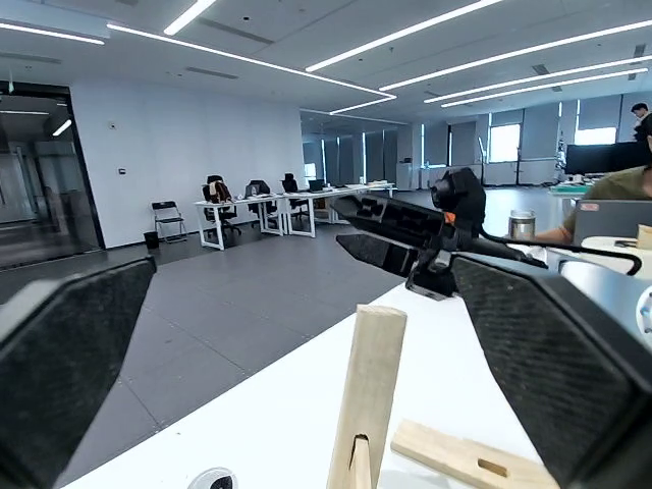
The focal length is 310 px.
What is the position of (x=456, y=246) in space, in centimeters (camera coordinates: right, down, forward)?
(9.9, -0.8, 22.8)

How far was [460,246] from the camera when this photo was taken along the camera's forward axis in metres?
0.231

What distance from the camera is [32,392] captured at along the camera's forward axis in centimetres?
5.0

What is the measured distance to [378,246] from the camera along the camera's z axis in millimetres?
263

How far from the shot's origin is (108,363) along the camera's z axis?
7.1 cm

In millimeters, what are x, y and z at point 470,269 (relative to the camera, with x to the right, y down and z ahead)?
(40, 3, 84)

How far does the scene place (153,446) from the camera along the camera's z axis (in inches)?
15.53

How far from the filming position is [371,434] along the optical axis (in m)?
0.193

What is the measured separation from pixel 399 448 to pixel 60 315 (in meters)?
0.395

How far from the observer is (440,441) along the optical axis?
359mm

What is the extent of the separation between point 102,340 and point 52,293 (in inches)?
0.68

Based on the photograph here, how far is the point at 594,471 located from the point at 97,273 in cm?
9.7

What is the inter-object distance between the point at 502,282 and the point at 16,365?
3.64 inches

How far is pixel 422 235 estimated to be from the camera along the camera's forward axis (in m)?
0.225

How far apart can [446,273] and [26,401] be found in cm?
22.9

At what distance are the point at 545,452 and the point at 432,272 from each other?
0.182 m

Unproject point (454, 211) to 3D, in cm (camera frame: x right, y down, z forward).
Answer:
(10.9, -3.8, 25.5)

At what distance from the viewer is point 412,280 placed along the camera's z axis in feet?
0.791
